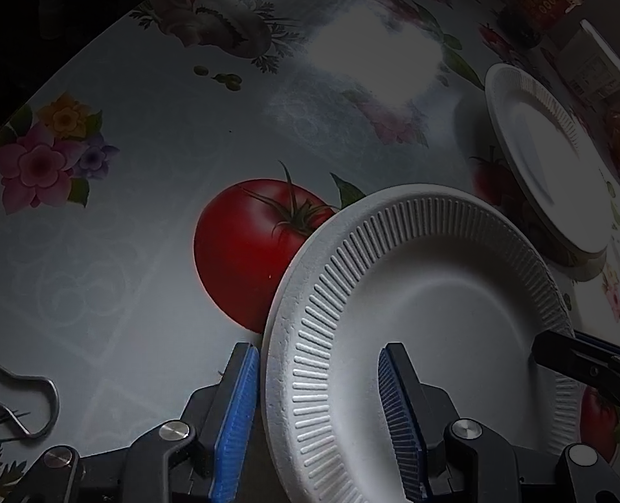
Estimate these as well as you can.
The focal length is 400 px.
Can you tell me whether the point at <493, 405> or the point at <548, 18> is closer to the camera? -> the point at <493, 405>
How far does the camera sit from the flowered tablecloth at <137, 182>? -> 144 mm
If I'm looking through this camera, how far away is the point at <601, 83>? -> 402 mm
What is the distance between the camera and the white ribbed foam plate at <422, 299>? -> 166 mm
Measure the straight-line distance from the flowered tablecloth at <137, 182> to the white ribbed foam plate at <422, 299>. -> 127 mm
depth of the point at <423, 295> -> 167 mm
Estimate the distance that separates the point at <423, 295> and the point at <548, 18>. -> 446 mm
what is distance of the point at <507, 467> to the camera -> 63 mm
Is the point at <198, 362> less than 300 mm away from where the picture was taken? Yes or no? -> yes
